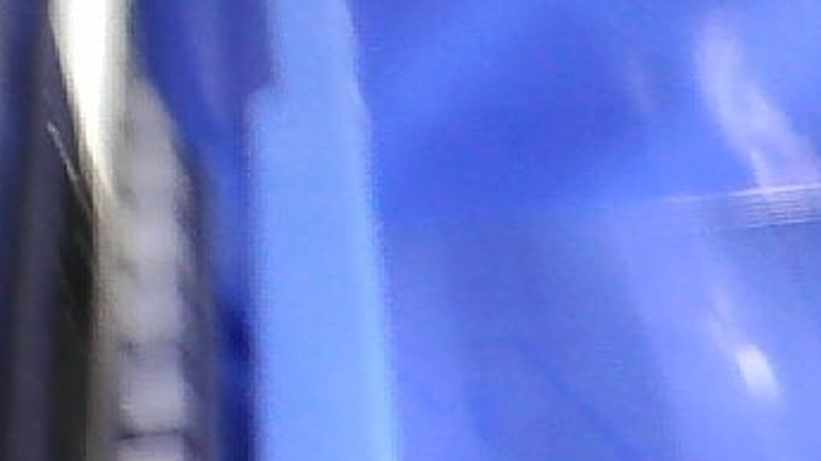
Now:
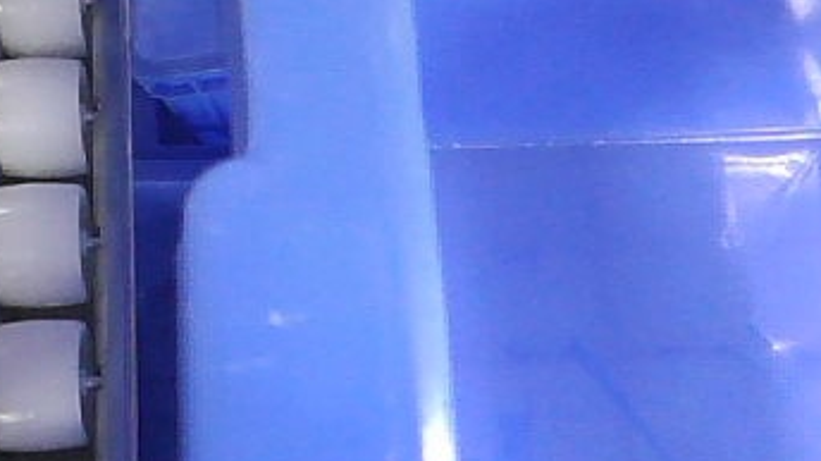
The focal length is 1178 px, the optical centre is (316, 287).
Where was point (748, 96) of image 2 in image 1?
[642, 187]
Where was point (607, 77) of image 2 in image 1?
[545, 176]
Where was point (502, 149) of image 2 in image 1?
[484, 235]
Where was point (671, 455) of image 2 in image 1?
[610, 412]
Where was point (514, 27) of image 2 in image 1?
[477, 141]
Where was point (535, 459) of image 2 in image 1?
[516, 418]
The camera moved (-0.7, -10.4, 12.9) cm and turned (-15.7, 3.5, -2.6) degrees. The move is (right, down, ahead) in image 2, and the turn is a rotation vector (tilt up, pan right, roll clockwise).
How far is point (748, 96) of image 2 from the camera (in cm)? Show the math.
Same point in image 1: (642, 187)
Lens distortion: small
Without the rotation = (642, 187) rotated by (15.7, -3.5, 2.6) degrees = (595, -136)
Disparity in y = -136 − 96 = -232 px
Pixels from centre = -136 − 287 = -423 px
Depth = (focal length × move down − pixels from centre × move ahead) / disparity = (1178 × (-10.4) − (-423) × 12.9) / (-232) = (-12251.2 − (-5456.7)) / (-232) = -6794.5 / (-232) = 29.3 cm
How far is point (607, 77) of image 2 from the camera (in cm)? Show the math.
Same point in image 1: (545, 176)
Lens distortion: small
Without the rotation = (545, 176) rotated by (15.7, -3.5, 2.6) degrees = (496, -154)
Disparity in y = -154 − 77 = -231 px
Pixels from centre = -154 − 287 = -441 px
Depth = (focal length × move down − pixels from centre × move ahead) / disparity = (1178 × (-10.4) − (-441) × 12.9) / (-231) = (-12251.2 − (-5688.9)) / (-231) = -6562.3 / (-231) = 28.4 cm
